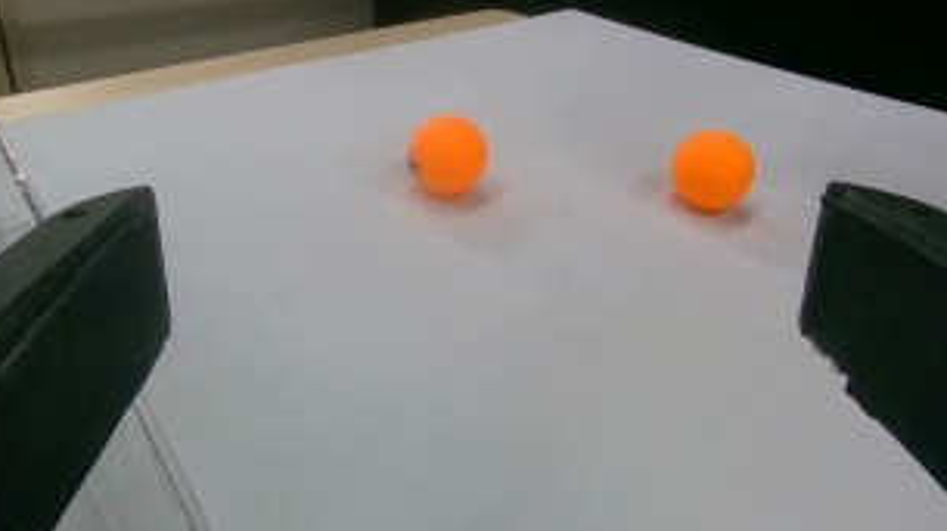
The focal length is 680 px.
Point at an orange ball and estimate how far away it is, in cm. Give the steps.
Location: (451, 147)
Edges: (447, 116), (447, 197)
Size in pixels = 197 - 116 = 81 px
Actual size ≈ 4.0 cm
Distance = focal length × actual size / size in pixels = 680 × 4.0 / 81 = 33.6 cm
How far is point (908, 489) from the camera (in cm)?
20.4
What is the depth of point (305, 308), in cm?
26.2
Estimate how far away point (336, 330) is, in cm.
25.3
